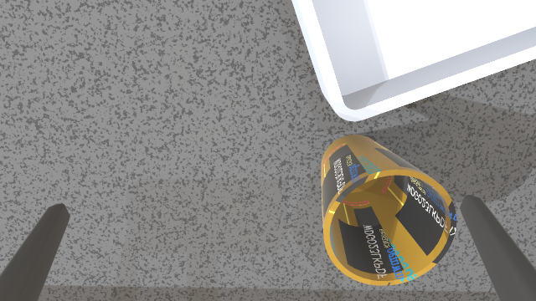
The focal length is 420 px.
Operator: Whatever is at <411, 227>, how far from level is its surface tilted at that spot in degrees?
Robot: 83
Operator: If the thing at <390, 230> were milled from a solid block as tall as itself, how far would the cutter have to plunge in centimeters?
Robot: 6
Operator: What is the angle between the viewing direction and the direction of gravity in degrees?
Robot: 20
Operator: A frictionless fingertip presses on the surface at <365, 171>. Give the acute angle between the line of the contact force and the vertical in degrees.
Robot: 85
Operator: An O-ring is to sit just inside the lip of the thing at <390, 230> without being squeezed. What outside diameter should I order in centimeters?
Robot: 4
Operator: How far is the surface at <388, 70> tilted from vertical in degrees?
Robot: 90
